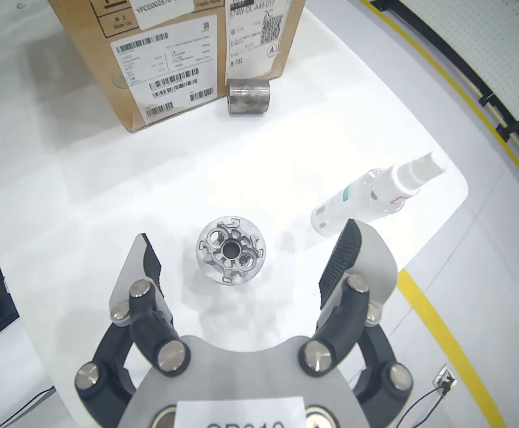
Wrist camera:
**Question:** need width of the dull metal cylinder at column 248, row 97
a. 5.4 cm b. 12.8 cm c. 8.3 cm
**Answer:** a.

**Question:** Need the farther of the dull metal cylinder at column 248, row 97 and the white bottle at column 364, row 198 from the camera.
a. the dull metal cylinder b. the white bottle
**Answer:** a.

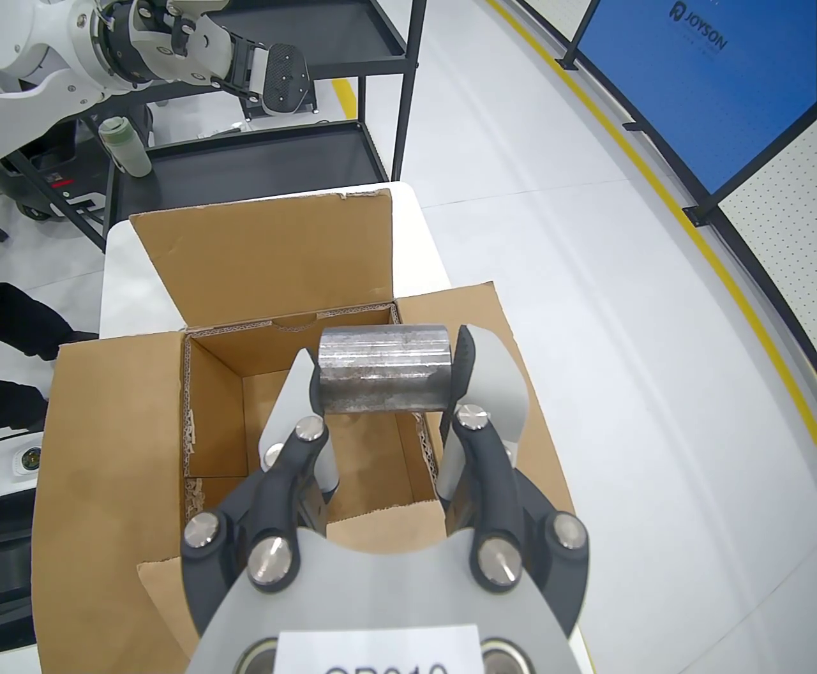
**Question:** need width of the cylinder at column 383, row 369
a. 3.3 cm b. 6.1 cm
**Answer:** a.

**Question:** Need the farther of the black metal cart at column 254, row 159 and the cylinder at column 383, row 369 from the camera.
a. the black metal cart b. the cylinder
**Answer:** a.

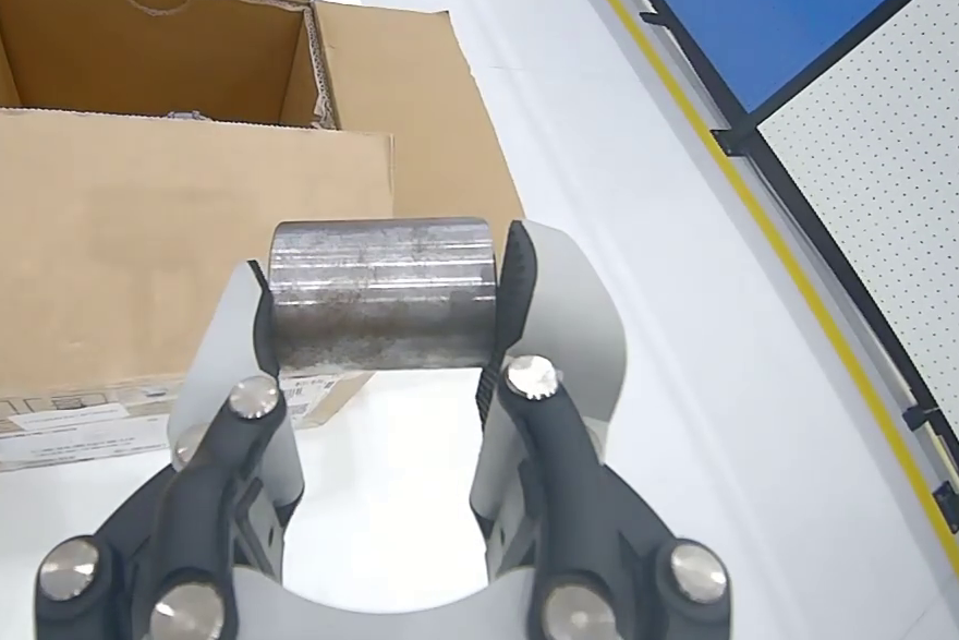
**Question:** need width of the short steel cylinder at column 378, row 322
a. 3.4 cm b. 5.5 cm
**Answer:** a.

